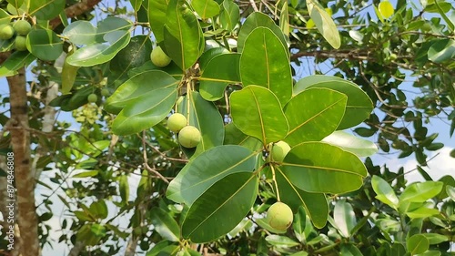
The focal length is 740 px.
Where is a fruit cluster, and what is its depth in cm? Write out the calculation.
Position in the image: (184, 130)
Opposite edges: (170, 116), (197, 145)
Size in pixels = sqrt((197 - 170)^2 + (145 - 116)^2) = 40 px
True size: about 5.1 cm
Distance from the camera = focal length * true size / size in pixels = 740 * 5.1 / 40 = 94.3 cm
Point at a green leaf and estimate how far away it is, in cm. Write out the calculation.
Position in the image: (208, 171)
Opposite edges: (166, 195), (248, 149)
Size in pixels = sqrt((248 - 166)^2 + (195 - 149)^2) = 94 px
True size: about 11.4 cm
Distance from the camera = focal length * true size / size in pixels = 740 * 11.4 / 94 = 89.7 cm
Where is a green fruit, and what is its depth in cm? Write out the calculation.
Position in the image: (279, 216)
Opposite edges: (274, 203), (285, 230)
Size in pixels = sqrt((285 - 274)^2 + (230 - 203)^2) = 29 px
True size: about 3.5 cm
Distance from the camera = focal length * true size / size in pixels = 740 * 3.5 / 29 = 89.3 cm
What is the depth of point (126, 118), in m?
0.981
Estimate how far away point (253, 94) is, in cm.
84.7
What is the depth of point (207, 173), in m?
0.897
